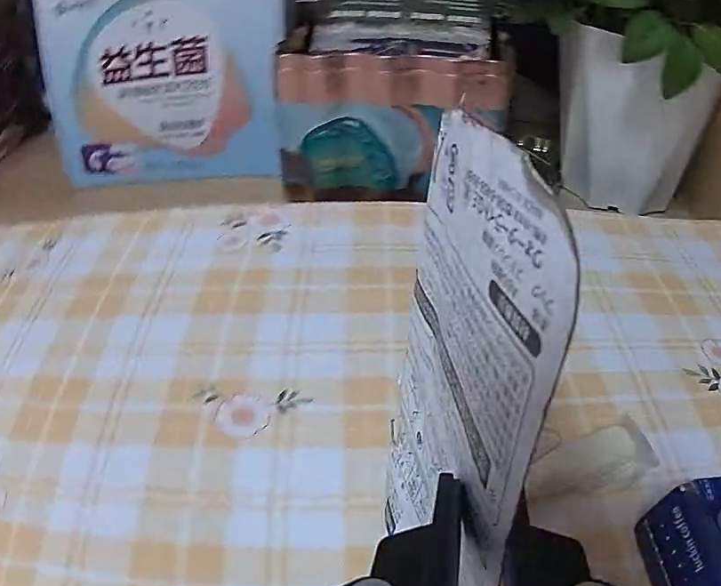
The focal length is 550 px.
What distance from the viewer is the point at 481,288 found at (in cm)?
10.0

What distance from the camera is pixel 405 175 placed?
0.469 m

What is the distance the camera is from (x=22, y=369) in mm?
321

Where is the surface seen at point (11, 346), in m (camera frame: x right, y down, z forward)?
(-0.257, 0.030, 0.337)

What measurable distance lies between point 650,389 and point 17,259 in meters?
0.510

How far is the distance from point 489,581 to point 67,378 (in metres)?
0.306

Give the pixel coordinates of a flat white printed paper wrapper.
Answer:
(494, 326)

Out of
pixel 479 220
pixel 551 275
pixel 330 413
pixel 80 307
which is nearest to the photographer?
pixel 551 275

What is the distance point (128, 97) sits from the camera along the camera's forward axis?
0.509 metres

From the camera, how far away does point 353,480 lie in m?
0.259

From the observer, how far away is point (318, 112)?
44.4 centimetres

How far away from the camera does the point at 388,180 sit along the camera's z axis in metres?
0.474

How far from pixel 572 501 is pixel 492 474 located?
0.180 m

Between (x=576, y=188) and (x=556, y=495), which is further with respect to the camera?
(x=576, y=188)

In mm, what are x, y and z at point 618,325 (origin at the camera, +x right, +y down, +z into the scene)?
(174, 20, 342)

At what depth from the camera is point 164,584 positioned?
0.706 feet

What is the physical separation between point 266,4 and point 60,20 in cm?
22.5

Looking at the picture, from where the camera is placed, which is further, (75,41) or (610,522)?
(75,41)

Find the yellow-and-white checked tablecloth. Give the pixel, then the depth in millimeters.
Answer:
(125, 380), 313 millimeters
